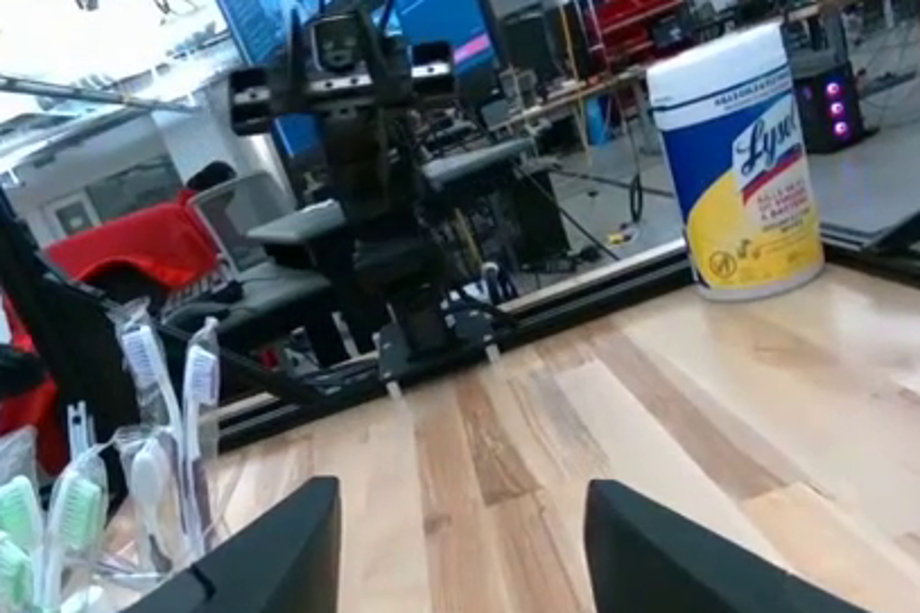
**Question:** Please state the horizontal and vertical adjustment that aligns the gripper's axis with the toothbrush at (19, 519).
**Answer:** The gripper should go 0.163 meters left and 0.100 meters down.

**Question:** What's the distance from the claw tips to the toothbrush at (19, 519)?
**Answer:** Looks like 0.252 meters.

